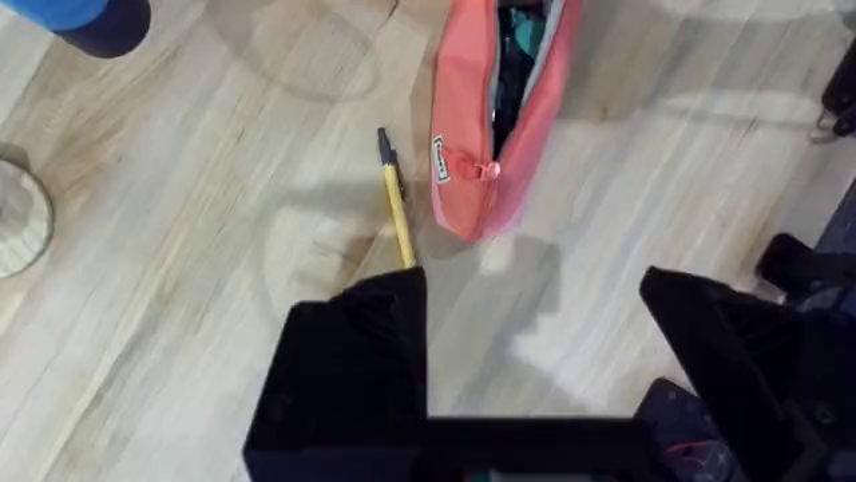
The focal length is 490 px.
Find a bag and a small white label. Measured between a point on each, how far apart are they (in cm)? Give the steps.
Bag: pixel (476, 166), depth ≈ 34.8 cm
Small white label: pixel (442, 165), depth ≈ 39.1 cm
Difference across the image ≈ 2.5 cm
Depth difference = 39.1 − 34.8 = 4.3 cm
Distance = √(difference across the image² + depth difference²) = √(2.5² + 4.3²) = 5.0 cm
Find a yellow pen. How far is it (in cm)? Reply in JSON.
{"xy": [388, 153], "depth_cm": 42.4}
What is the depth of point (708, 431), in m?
0.44
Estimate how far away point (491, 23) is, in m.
0.35
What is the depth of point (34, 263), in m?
0.41
